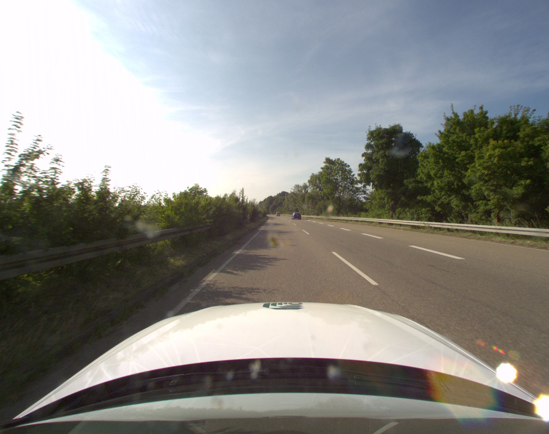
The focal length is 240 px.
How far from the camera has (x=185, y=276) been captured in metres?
6.01

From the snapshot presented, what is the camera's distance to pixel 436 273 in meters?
5.92

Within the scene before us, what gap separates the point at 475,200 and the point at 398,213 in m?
9.94

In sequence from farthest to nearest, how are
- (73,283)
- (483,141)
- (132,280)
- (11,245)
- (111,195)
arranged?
1. (483,141)
2. (132,280)
3. (111,195)
4. (73,283)
5. (11,245)

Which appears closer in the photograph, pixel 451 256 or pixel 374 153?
pixel 451 256

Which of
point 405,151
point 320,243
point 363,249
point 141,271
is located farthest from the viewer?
point 405,151

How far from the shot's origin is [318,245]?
434 inches

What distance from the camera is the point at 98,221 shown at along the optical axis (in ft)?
14.3

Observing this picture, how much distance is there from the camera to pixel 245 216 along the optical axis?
67.7 ft

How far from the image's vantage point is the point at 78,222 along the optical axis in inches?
157

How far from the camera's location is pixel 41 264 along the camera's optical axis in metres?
3.52

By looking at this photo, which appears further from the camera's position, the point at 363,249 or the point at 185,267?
the point at 363,249

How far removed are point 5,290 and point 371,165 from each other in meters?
27.3

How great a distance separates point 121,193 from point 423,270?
287 inches

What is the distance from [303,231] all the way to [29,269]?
17.0m

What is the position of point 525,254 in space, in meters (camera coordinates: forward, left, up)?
(8.22, -8.65, -1.25)

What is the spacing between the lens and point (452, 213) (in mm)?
18797

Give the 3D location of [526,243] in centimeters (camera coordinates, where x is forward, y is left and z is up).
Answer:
(995, -1051, -108)

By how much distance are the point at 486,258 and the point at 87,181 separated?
10.6m

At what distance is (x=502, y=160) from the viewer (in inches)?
515

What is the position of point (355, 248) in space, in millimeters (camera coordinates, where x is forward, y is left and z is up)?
(9946, -3329, -1284)

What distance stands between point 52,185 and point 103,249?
138cm

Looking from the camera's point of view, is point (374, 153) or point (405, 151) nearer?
point (405, 151)
